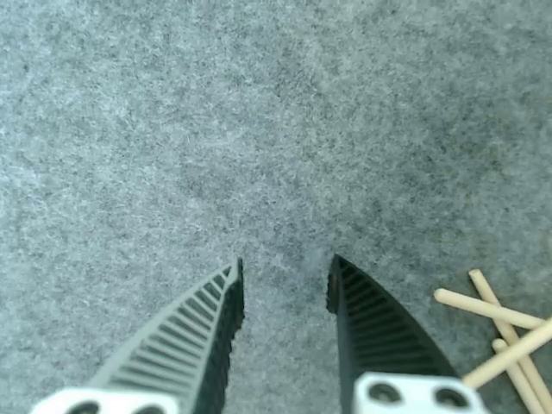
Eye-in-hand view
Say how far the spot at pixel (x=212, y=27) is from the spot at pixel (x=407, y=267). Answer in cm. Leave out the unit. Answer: 12.4
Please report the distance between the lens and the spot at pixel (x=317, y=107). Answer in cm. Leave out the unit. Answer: 15.6
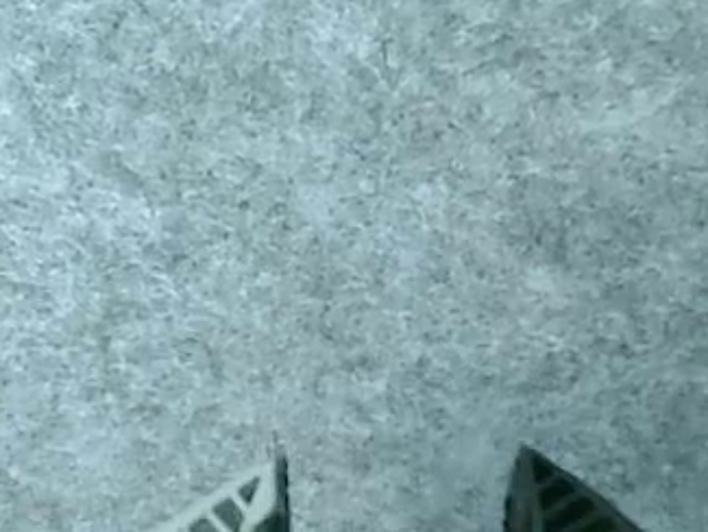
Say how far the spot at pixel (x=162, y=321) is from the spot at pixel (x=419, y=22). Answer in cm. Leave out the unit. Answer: 6.3
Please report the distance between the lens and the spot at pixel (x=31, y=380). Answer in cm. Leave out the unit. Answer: 16.3
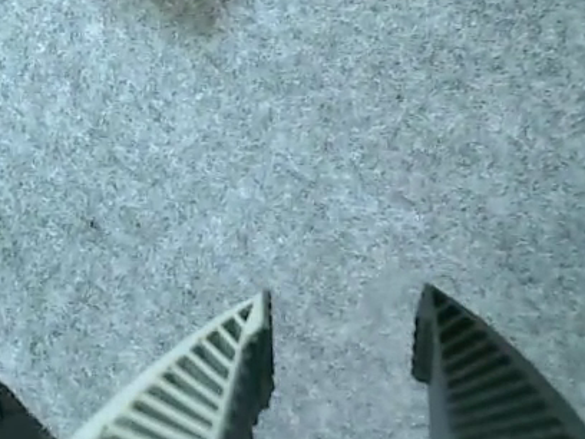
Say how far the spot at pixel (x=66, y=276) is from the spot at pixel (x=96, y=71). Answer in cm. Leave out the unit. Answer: 8.4
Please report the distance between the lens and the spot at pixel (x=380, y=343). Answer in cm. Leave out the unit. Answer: 22.6
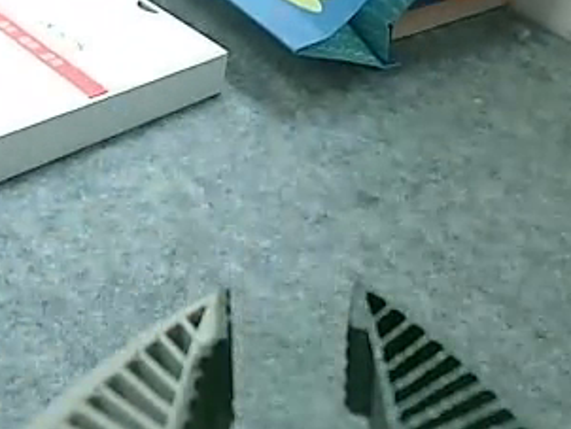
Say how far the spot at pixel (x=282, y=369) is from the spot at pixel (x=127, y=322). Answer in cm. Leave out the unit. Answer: 5.2
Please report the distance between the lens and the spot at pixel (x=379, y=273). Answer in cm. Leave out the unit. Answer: 31.6
